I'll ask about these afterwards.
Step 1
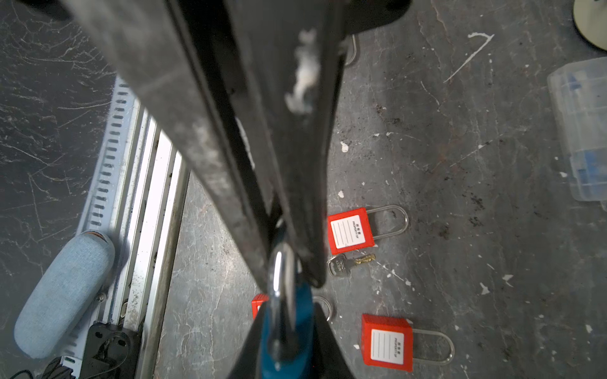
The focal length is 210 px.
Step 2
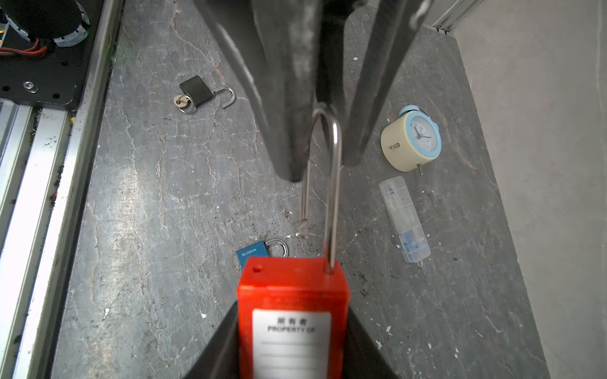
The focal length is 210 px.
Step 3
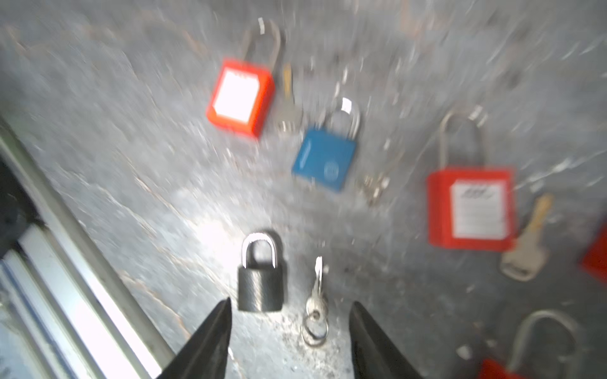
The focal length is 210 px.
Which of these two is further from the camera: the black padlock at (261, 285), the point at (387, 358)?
The black padlock at (261, 285)
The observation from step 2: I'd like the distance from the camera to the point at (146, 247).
Around 234 mm
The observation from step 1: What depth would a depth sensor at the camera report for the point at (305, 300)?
Around 65 mm
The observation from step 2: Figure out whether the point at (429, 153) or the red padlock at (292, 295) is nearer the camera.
The red padlock at (292, 295)
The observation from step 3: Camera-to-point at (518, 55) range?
Around 153 mm
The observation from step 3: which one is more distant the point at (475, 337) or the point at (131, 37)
The point at (131, 37)
